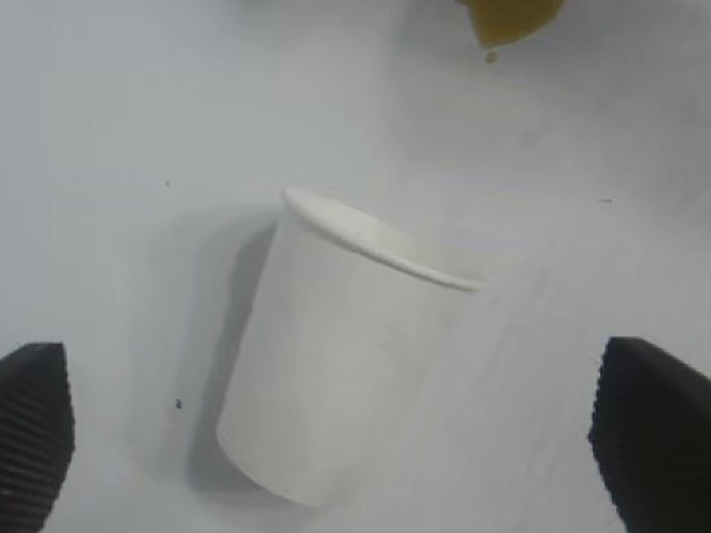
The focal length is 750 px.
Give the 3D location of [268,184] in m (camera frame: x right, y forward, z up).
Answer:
(-0.032, 0.278, 0.031)

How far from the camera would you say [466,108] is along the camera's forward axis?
0.278 meters

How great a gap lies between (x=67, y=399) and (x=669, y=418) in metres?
0.090

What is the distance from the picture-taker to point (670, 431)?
4.07 inches

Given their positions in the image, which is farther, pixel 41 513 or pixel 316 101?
pixel 316 101

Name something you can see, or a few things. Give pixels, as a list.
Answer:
- cup (340,353)

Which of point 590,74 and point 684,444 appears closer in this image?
point 684,444

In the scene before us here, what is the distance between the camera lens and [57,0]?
0.275 m

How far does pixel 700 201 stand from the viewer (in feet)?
0.917

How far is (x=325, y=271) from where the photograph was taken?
209 mm

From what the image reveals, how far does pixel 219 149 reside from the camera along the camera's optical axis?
27.8cm

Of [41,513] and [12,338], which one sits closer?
[41,513]

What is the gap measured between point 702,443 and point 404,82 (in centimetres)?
20.4

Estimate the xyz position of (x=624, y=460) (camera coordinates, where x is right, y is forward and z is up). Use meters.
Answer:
(0.040, 0.117, -0.029)

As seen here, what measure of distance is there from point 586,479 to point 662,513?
185 millimetres

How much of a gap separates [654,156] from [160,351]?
19.6 centimetres

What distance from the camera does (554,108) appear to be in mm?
278

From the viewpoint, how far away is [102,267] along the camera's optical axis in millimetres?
279
